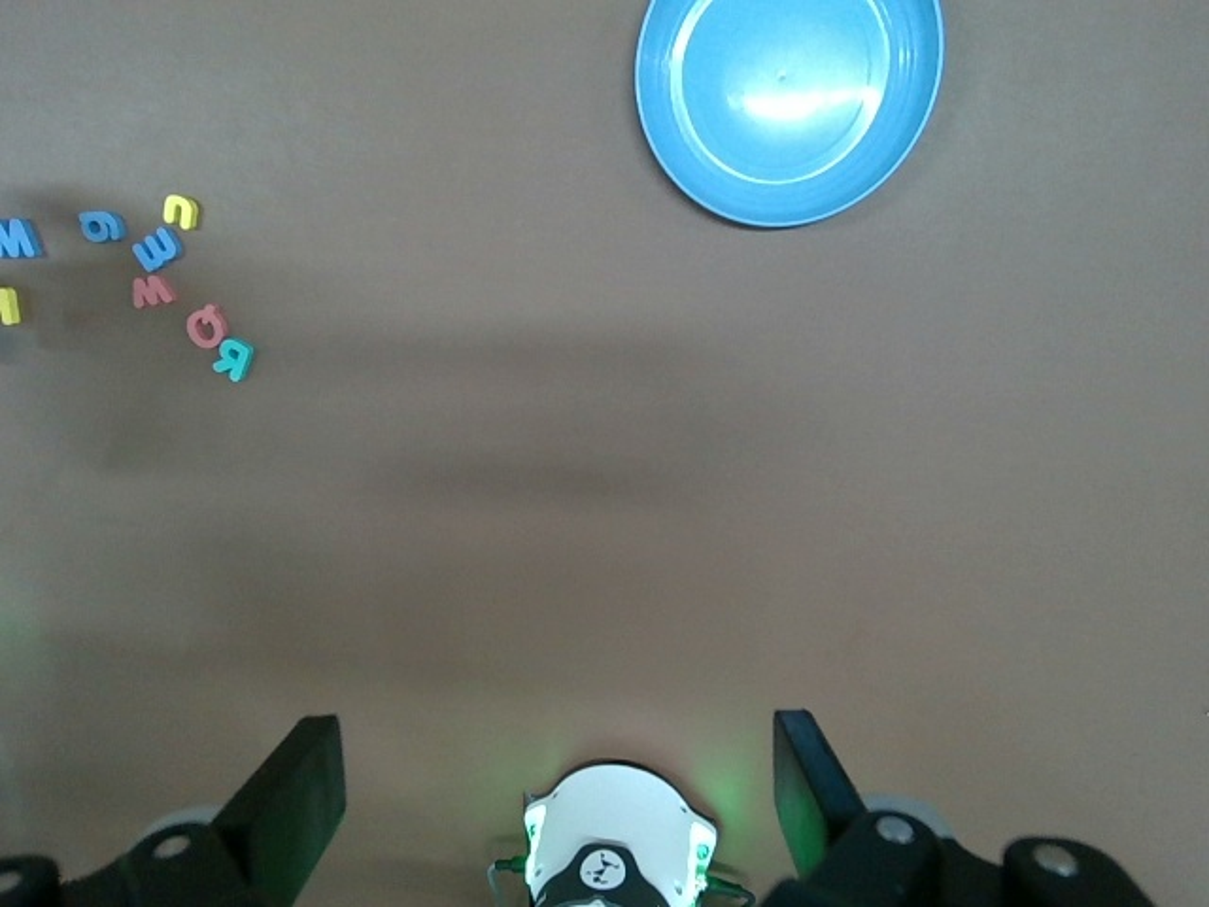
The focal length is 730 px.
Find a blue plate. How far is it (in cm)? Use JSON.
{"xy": [783, 108], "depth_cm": 50.2}
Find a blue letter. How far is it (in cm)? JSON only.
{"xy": [161, 246], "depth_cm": 59.7}
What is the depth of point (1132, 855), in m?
0.647
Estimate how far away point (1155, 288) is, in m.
0.503
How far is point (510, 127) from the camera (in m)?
0.535
